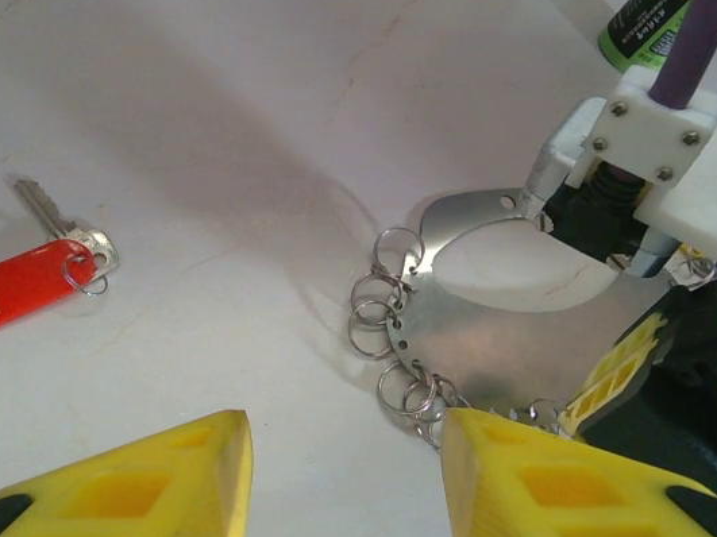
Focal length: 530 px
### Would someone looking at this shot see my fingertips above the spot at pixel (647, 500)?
yes

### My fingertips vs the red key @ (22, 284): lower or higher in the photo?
lower

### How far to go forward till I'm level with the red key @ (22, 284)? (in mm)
93

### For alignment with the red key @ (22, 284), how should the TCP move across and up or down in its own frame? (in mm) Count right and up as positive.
(-115, -24)

